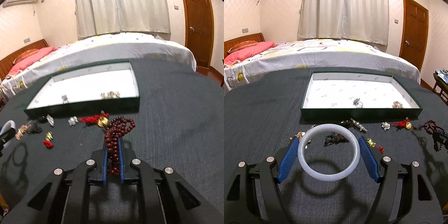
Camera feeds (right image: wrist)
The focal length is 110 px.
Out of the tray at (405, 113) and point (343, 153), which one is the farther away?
the tray at (405, 113)

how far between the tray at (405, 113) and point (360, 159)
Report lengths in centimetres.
around 16.9 centimetres

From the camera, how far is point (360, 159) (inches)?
around 6.6 inches

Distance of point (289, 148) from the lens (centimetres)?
around 8.6 centimetres

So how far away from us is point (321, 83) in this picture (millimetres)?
around 357 millimetres

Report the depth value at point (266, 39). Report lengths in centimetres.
around 144.3 centimetres

